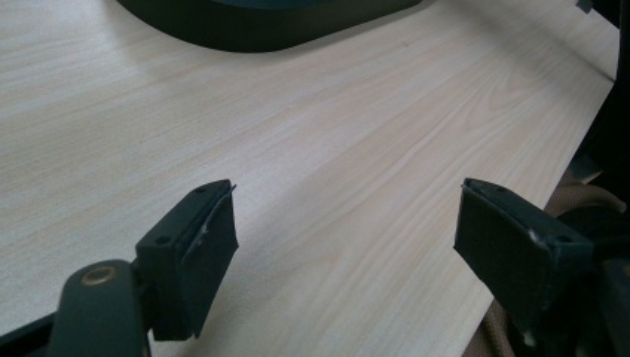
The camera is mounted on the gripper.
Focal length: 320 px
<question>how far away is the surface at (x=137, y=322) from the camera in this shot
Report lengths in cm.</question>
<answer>5.0 centimetres.</answer>
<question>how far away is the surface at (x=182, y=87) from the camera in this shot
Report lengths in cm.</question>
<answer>16.3 centimetres.</answer>
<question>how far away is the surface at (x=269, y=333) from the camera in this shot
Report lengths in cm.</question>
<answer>12.4 centimetres.</answer>
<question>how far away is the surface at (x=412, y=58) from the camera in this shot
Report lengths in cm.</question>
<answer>24.3 centimetres.</answer>
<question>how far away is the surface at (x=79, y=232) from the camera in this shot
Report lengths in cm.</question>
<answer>11.9 centimetres.</answer>
